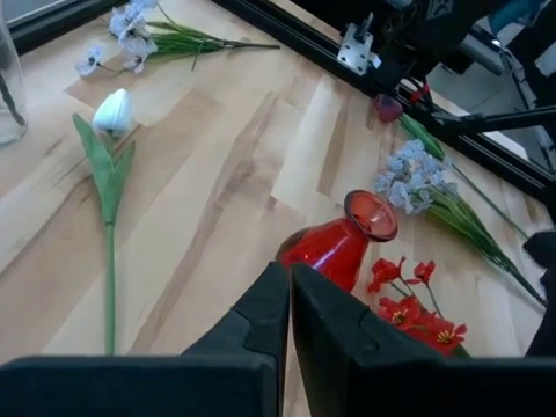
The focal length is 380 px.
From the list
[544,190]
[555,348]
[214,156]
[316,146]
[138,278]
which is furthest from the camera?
[544,190]

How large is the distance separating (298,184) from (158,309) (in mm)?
208

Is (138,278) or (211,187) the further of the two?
(211,187)

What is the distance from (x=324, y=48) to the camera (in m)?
0.63

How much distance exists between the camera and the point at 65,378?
0.111 ft

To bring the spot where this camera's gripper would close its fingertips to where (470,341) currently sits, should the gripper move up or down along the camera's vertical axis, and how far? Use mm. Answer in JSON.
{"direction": "down", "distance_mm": 113}

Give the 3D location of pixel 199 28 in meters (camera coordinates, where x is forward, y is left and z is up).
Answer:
(0.514, 0.109, 0.250)

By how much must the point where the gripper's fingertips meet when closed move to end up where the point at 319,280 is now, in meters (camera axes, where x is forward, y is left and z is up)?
(-0.018, -0.006, 0.003)

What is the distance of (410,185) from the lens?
17.54 inches

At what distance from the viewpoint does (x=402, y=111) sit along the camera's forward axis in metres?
0.58

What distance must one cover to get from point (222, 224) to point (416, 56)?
43.8cm

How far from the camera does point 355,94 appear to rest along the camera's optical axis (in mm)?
601

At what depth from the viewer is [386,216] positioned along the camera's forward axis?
27.2cm

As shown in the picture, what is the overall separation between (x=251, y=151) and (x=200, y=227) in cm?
12.6

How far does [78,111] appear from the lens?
330 mm

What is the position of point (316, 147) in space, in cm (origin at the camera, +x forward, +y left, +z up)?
(46.6, -4.7, 7.5)

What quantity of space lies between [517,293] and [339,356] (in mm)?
504

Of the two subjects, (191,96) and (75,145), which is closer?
(75,145)

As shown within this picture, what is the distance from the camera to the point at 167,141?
1.178ft

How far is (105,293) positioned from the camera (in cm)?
24.8

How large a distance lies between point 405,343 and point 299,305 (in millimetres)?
30

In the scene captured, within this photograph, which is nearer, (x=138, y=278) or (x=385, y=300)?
(x=138, y=278)

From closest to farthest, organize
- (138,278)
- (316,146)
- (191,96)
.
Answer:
(138,278), (191,96), (316,146)

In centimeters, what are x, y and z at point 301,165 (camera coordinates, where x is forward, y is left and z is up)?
(43.2, -2.6, 5.0)

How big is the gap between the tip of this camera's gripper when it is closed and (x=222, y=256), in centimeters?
20.6

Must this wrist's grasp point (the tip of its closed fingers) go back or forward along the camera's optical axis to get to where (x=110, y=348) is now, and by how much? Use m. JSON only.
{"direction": "forward", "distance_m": 0.120}

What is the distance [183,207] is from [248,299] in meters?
0.25
